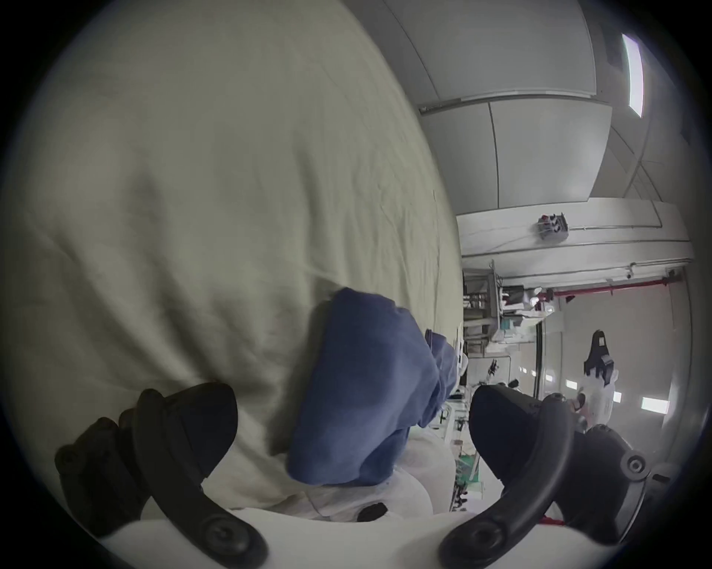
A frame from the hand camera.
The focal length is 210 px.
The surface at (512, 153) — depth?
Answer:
about 112.3 cm
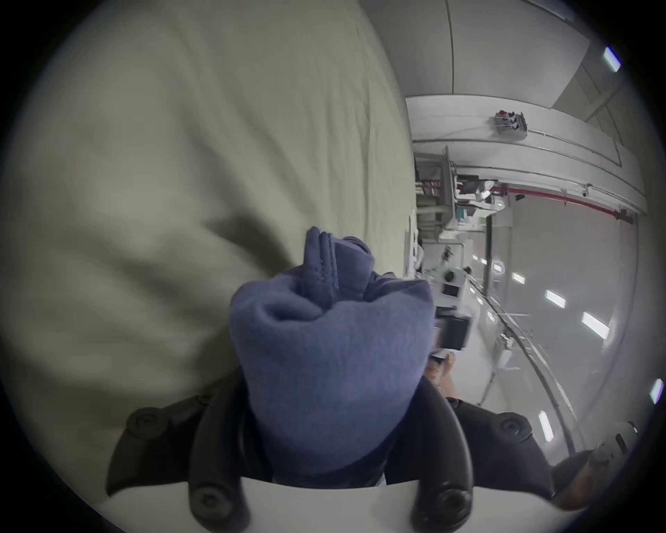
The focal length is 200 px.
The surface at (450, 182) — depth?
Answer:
about 145.5 cm
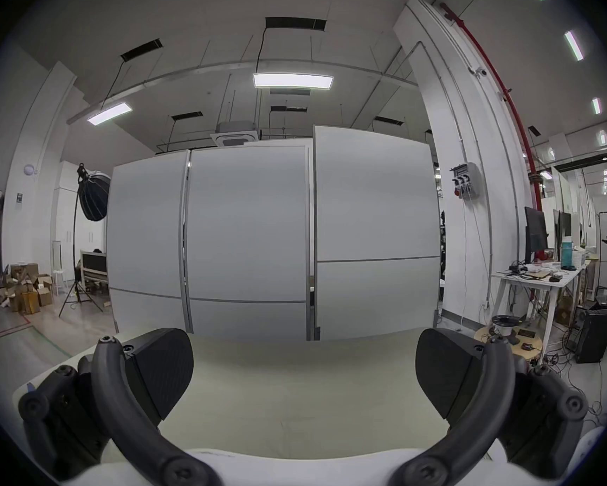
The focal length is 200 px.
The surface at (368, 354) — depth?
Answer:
about 88.5 cm
